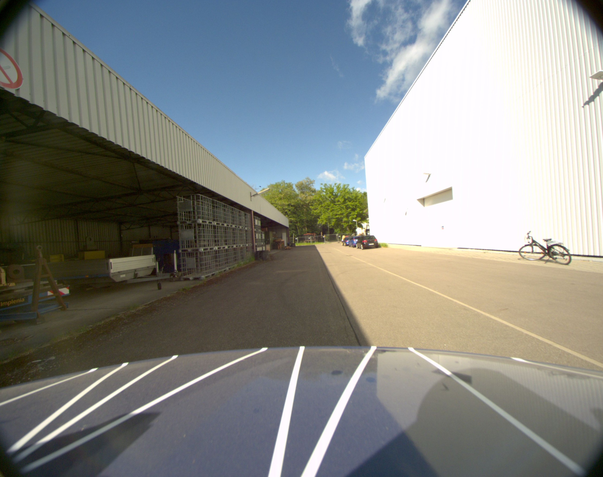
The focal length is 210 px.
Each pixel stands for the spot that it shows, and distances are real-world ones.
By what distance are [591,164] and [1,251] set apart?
94.8 feet

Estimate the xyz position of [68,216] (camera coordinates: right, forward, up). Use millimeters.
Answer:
(-17279, 15648, 1817)

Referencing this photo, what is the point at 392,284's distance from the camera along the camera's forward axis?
730 cm

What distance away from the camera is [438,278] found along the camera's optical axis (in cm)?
744

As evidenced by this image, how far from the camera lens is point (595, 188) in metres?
7.31

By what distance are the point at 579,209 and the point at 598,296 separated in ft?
18.0

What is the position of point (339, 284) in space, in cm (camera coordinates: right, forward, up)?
(131, 755, -154)

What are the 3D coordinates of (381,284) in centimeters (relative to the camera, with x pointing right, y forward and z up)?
(269, 717, -149)

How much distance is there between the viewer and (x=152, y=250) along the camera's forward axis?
10678 mm

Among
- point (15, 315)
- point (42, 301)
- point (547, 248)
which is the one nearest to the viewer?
point (15, 315)

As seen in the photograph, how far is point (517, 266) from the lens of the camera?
8.15 m

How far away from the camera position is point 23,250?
38.1 ft

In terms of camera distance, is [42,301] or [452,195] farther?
[452,195]

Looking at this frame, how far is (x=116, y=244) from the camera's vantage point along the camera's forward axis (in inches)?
800

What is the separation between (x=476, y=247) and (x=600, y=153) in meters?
6.60

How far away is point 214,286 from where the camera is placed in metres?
8.09

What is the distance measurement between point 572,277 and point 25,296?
12715 mm

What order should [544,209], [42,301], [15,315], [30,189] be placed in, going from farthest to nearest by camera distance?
[30,189] > [544,209] > [42,301] > [15,315]

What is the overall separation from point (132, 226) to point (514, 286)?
2901cm

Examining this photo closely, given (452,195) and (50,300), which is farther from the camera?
(452,195)

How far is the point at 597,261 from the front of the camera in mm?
7575

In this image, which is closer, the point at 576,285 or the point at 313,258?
the point at 576,285

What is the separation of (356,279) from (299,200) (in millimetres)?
45478
